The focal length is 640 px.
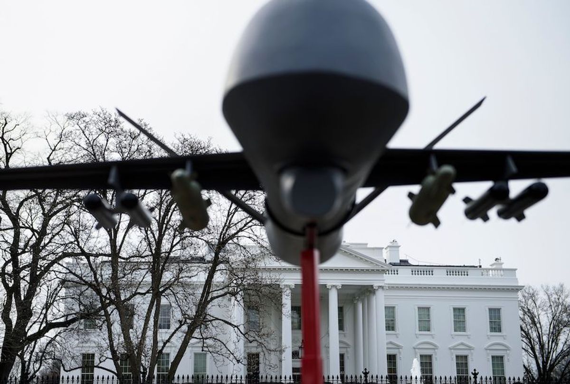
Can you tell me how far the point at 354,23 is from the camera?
3.76 meters

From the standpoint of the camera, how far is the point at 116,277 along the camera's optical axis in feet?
78.6

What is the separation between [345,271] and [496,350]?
16557mm

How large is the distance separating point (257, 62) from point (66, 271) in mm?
25741

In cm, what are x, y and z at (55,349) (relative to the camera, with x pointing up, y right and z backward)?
(-625, -909, -2533)

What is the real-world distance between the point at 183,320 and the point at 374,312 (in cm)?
3002

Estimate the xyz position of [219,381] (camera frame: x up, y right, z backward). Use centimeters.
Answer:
(-1471, -506, -4947)

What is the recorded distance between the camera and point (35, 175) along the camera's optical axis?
5809 millimetres

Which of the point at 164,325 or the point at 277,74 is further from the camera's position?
the point at 164,325

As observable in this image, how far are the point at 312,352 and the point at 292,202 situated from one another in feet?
3.22

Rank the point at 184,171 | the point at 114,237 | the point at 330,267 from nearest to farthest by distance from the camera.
the point at 184,171
the point at 114,237
the point at 330,267

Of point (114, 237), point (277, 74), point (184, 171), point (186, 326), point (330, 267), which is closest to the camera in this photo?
point (277, 74)

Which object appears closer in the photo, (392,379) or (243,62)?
(243,62)

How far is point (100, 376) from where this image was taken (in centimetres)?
5022

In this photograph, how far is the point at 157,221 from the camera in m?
26.1

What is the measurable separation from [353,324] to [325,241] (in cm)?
5562

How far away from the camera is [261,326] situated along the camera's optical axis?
28.7 m

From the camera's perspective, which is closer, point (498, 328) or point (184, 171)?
point (184, 171)

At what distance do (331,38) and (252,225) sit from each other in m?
23.8

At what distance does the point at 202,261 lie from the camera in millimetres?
27000

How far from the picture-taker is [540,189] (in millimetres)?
4566

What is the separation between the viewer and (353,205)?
189 inches

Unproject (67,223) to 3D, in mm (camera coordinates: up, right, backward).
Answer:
(-1180, -8263, -24219)
